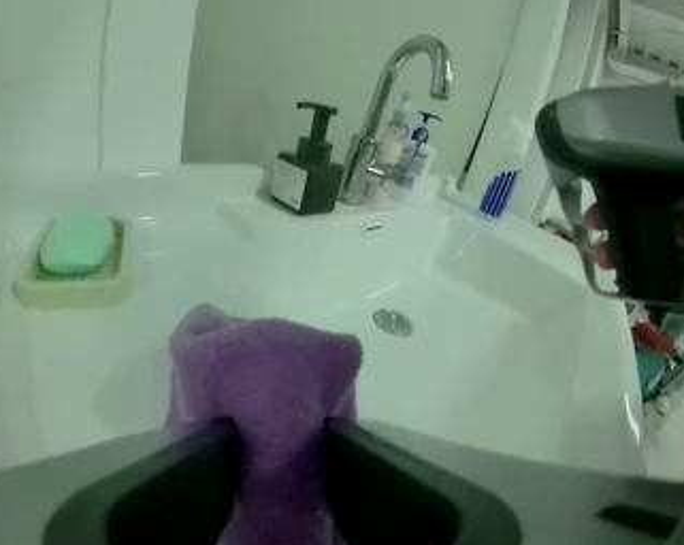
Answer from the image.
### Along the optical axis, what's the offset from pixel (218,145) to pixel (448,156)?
81.2 cm farther.

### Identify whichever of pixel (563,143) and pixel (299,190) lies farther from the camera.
My answer is pixel (299,190).

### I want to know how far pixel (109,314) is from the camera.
18.8 cm from the camera.

